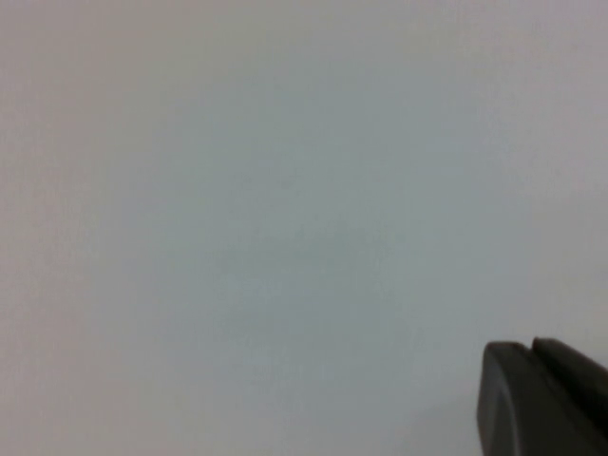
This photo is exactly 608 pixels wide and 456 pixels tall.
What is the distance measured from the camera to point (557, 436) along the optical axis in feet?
0.266

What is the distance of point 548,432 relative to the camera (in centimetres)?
8.2

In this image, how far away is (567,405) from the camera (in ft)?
0.292

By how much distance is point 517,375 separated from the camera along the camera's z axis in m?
0.097
